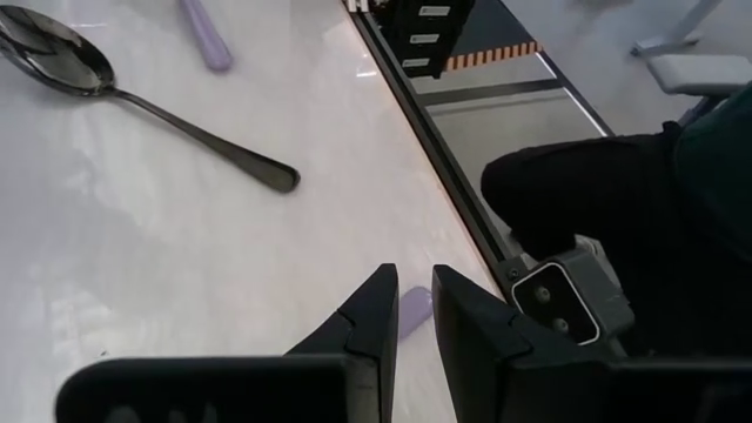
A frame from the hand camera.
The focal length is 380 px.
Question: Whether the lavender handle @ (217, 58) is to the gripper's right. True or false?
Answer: false

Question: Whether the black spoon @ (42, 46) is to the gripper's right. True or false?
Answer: false

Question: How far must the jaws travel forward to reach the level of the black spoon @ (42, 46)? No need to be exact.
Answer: about 14 centimetres

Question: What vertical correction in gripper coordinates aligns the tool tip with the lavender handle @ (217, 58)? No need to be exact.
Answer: up by 7 centimetres

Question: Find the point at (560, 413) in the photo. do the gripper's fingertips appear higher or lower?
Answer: higher

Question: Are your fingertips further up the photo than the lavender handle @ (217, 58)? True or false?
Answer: false

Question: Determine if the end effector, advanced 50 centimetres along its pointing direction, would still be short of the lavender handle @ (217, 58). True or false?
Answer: false

